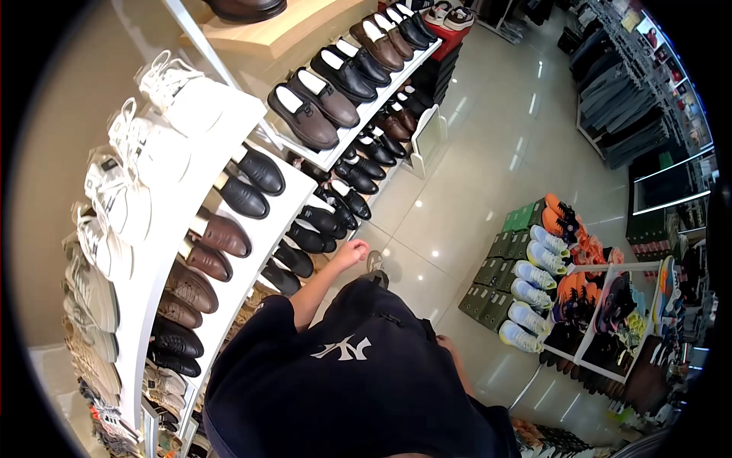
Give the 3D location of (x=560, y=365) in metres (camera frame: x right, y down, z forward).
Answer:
(1.073, 0.714, 0.809)

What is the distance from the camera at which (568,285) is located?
0.89 meters

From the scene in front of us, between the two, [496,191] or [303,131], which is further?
[496,191]

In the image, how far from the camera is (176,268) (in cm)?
56.0

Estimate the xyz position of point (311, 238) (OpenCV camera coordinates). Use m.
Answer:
(-0.250, 0.005, 1.009)

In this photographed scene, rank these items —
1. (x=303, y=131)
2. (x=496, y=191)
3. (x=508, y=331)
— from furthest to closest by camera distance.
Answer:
(x=496, y=191) → (x=508, y=331) → (x=303, y=131)

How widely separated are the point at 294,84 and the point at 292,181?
1.052ft

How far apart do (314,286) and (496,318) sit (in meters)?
0.93

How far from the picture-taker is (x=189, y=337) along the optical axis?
0.59 m

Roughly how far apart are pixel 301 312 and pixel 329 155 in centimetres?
49.3

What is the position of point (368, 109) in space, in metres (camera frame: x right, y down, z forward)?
(0.003, -0.445, 0.734)

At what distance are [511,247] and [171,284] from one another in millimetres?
1696

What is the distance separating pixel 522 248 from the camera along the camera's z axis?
1148 millimetres

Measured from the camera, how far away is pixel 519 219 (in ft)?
4.32

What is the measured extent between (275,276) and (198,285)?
15.11 inches

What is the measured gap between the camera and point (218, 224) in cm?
60.5

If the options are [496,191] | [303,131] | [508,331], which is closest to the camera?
[303,131]

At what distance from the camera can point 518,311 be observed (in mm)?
883

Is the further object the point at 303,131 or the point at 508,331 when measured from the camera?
the point at 508,331

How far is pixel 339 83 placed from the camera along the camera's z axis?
0.67 m

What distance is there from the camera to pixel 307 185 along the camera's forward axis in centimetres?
70.4

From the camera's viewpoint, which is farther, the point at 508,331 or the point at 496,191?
the point at 496,191

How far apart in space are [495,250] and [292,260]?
4.223 ft
